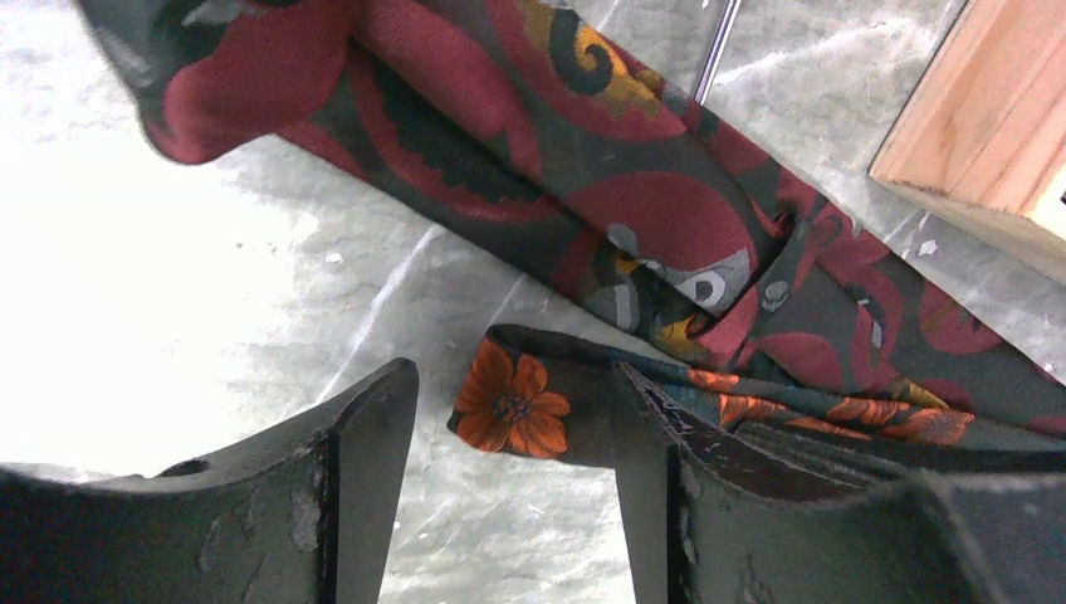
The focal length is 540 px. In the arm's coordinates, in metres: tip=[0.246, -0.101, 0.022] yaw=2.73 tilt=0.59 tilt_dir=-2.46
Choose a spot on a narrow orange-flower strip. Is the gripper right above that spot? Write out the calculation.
Narrow orange-flower strip: at (512, 412)
Going straight down, the gripper lands at: (503, 359)
Gap right in the picture ≈ 0.002 m
Gap up in the picture ≈ -0.017 m
Picture right, in the arm's axes = (cos(yaw), sin(yaw)) = (cos(2.73), sin(2.73)) = (-0.916, 0.400)
Picture up, in the arm's axes = (-sin(yaw), cos(yaw)) = (-0.400, -0.916)
Move = gap right · picture right + gap up · picture up = 0.002 · (-0.916, 0.400) + (-0.017) · (-0.400, -0.916) = (0.005, 0.016) m
Target = tip + move = (0.246, -0.101) + (0.005, 0.016) = (0.251, -0.085) m
Distance to move = √(0.005² + 0.016²) = 0.017 m
Lined up (within 0.02 m)? 0.017 < 0.02, so yes
